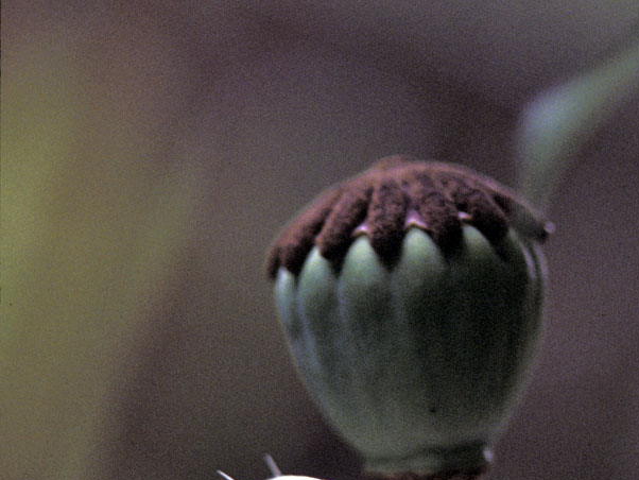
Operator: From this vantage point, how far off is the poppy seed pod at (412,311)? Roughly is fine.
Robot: Its depth is about 12 centimeters.
